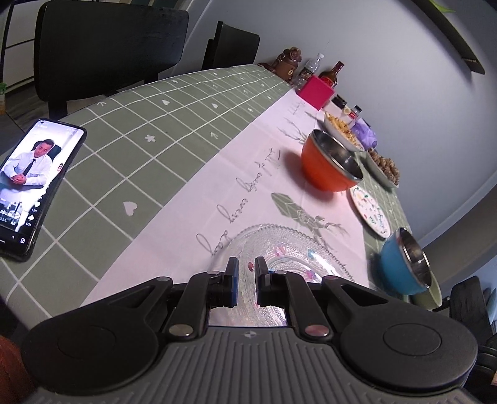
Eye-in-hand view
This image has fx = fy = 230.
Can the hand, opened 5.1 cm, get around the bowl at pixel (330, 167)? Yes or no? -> No.
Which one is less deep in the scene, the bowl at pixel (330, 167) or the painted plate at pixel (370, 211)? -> The bowl.
